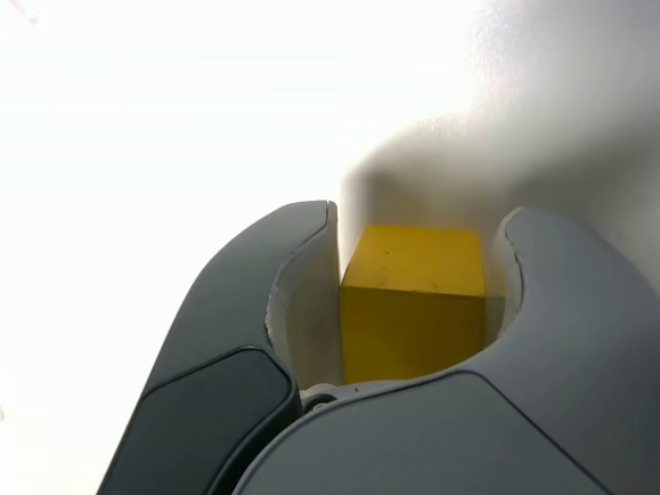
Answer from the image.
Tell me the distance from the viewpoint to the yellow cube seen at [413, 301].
About 11.5 centimetres
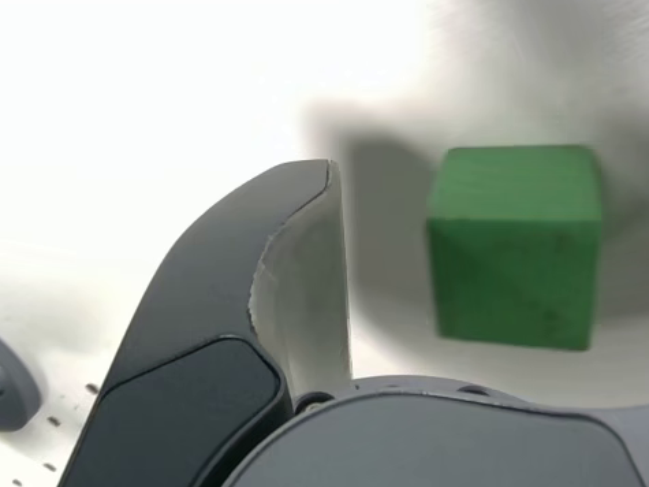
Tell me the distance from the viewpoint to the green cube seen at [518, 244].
About 12.9 centimetres
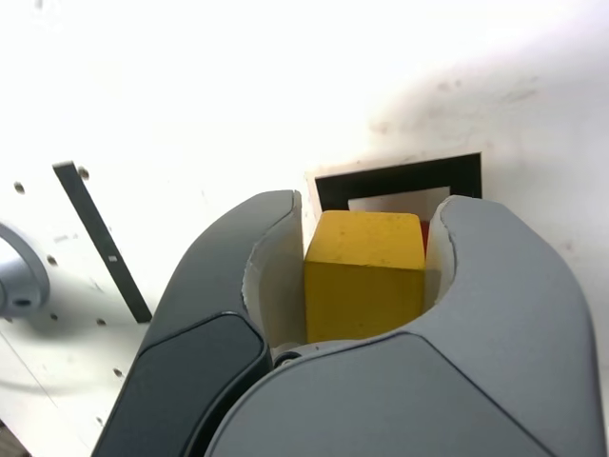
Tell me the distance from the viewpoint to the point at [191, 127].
About 23.5 centimetres
